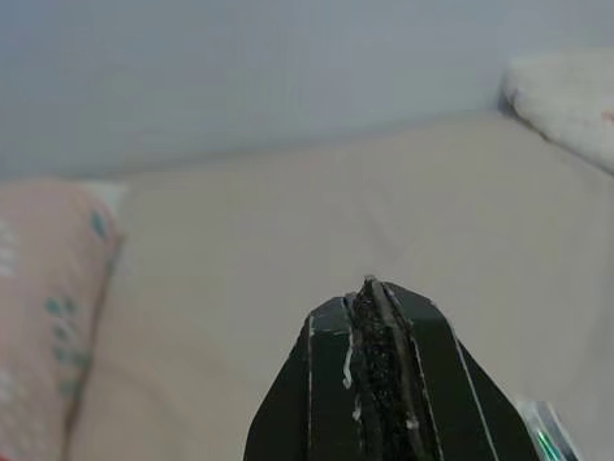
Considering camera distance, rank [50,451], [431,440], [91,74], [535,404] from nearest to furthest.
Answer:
[431,440]
[50,451]
[535,404]
[91,74]

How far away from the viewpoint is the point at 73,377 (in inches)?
16.53

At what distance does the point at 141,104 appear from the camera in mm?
852

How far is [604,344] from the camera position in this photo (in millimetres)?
472

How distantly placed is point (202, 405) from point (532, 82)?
78.9 centimetres

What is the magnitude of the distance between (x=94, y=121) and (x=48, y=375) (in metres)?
0.57

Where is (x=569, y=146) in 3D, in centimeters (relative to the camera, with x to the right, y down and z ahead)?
(40.2, -12.8, 81.2)

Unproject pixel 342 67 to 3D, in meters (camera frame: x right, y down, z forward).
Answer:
(0.060, -0.269, 0.891)

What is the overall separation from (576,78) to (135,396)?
87.2 cm

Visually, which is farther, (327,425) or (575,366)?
(575,366)

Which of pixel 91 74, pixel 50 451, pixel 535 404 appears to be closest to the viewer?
pixel 50 451

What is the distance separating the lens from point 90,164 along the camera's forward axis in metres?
0.88

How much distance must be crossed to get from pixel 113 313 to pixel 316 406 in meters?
0.56

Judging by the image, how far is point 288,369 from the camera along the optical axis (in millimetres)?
79

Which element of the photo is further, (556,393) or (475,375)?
(556,393)

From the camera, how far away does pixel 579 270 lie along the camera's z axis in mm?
565

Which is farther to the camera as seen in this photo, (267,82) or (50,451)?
(267,82)

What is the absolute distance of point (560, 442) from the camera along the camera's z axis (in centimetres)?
38.7

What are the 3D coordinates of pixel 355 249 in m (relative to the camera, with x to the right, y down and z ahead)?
(0.060, 0.024, 0.650)

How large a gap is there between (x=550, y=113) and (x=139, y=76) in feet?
2.16

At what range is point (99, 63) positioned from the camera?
819 mm

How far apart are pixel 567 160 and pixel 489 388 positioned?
2.692 feet

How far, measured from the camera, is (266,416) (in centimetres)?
7.1
